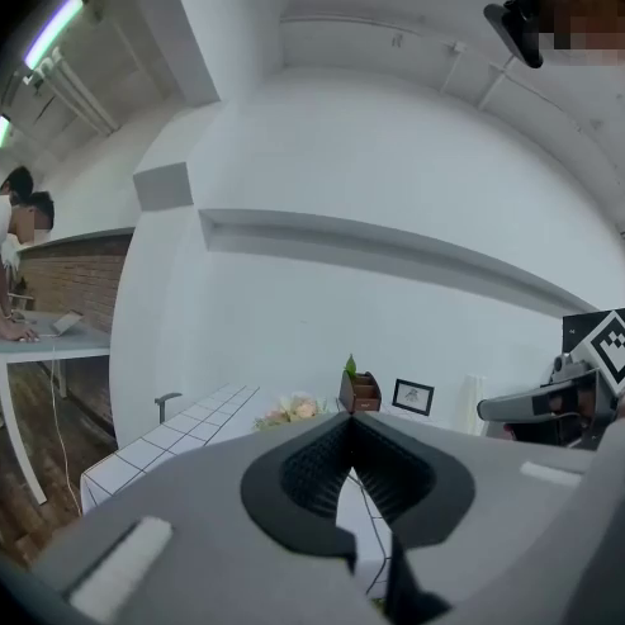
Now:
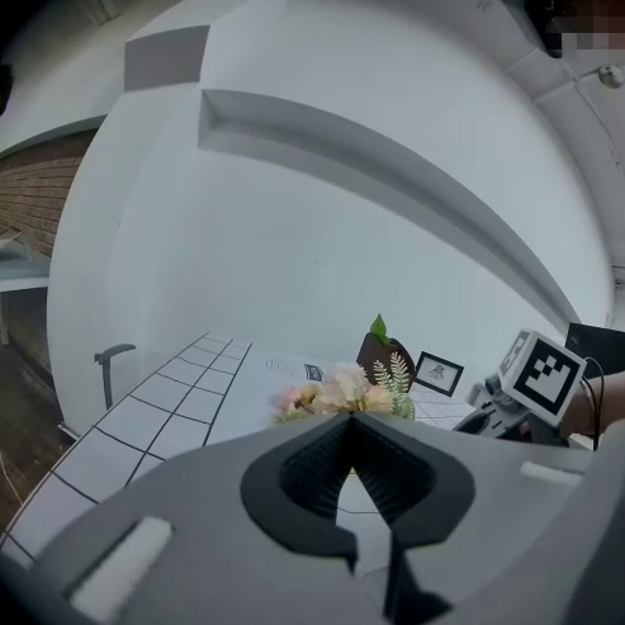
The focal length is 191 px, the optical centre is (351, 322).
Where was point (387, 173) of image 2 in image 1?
[346, 238]
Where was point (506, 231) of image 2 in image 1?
[465, 252]
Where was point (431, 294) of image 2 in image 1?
[406, 327]
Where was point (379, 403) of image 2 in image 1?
[305, 413]
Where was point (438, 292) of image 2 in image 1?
[412, 323]
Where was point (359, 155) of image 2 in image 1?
[320, 231]
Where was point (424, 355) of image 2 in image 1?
[398, 382]
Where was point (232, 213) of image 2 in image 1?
[239, 296]
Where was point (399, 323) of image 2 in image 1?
[381, 357]
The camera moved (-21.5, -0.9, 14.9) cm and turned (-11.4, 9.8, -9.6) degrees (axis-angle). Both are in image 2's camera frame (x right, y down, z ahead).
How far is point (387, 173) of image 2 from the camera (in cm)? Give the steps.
Same point in image 1: (346, 238)
Lens distortion: too large to triangulate
Depth ~ 59.7 cm
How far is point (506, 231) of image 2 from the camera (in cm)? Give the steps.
Same point in image 1: (465, 252)
Lens distortion: too large to triangulate
Depth ~ 65.1 cm
